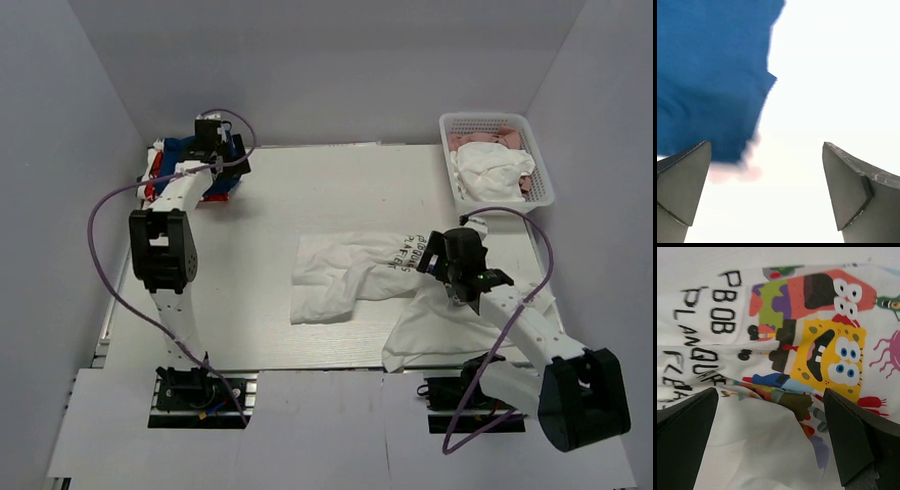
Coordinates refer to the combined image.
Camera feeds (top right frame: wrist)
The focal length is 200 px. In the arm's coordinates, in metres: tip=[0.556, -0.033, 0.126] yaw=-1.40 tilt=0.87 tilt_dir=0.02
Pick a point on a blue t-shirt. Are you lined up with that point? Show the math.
Blue t-shirt: at (690, 71)
Where the gripper would land if lowered straight down: (754, 134)
Offset right in the image ≈ -0.061 m
Offset up in the image ≈ 0.060 m
Image right, in the arm's axes = (cos(yaw), sin(yaw)) = (cos(-1.40), sin(-1.40)) = (0.170, -0.985)
Image up, in the arm's axes = (-sin(yaw), cos(yaw)) = (0.985, 0.170)
Move = offset right × image right + offset up × image up = -0.061 × (0.170, -0.985) + 0.060 × (0.985, 0.170) = (0.049, 0.070) m
Goal = tip + move = (0.556, -0.033) + (0.049, 0.070) = (0.605, 0.037) m
Length of the move = √(0.049² + 0.070²) = 0.085 m
Lined up (within 0.02 m)? 0.085 ≥ 0.02, so no
